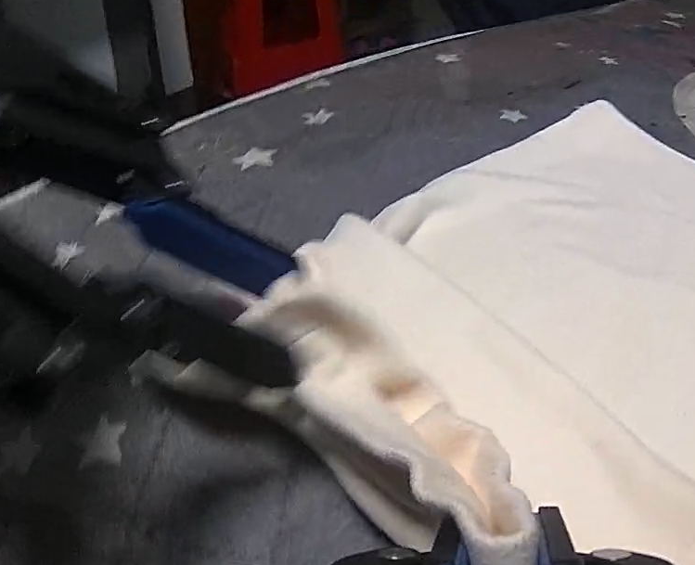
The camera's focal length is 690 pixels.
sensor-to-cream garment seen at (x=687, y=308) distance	262 millimeters.
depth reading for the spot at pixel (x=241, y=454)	232 millimeters.
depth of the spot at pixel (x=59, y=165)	195 millimeters.
